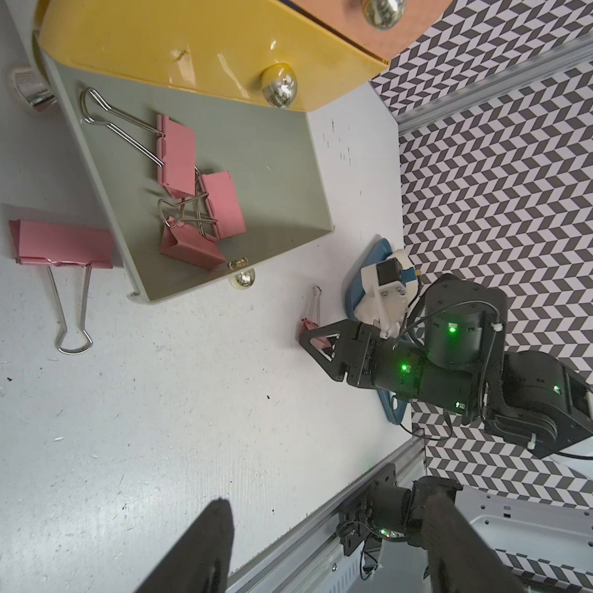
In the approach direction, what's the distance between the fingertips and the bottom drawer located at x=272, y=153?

About 28.9 centimeters

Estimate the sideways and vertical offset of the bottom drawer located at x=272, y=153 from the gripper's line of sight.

Left 3.7 centimeters, up 7.5 centimeters

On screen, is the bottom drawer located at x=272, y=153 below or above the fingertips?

Above

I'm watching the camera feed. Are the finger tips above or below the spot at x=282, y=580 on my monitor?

Above

